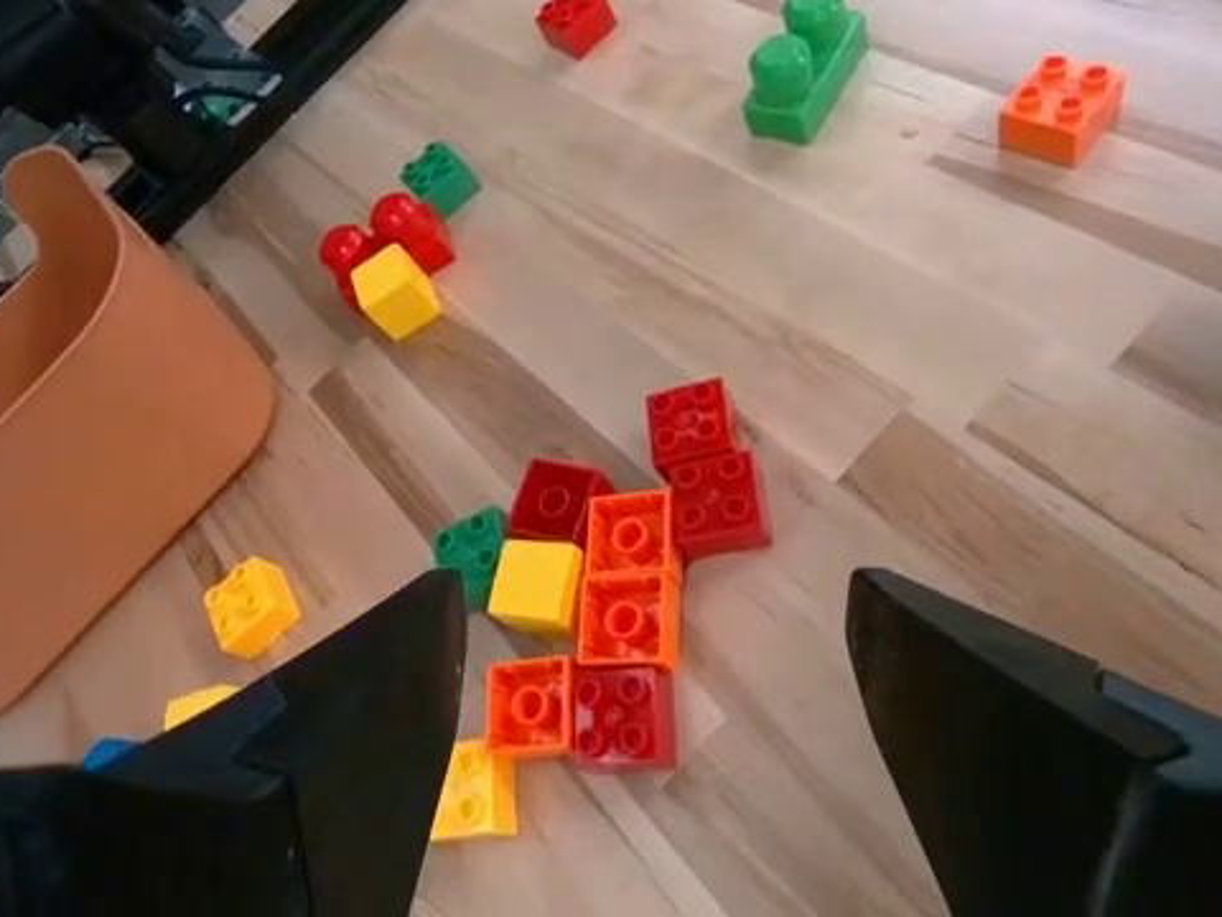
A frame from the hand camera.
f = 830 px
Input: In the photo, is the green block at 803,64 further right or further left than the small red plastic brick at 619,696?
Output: right
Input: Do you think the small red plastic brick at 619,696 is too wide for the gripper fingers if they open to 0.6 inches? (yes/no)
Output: yes
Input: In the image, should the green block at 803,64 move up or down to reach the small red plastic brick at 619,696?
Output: down
